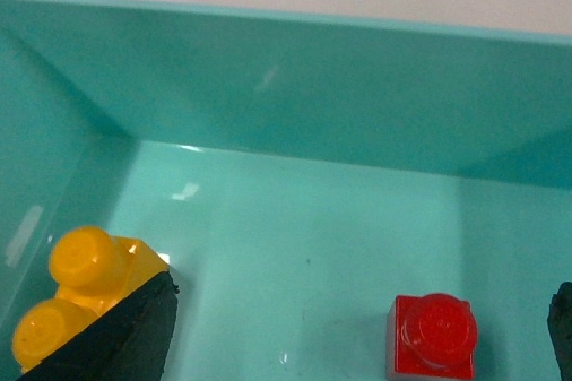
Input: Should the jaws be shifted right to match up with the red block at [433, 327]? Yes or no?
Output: yes
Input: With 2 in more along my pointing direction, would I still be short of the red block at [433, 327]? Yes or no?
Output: no
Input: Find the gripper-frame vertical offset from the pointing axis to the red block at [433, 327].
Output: down: 2.1 in
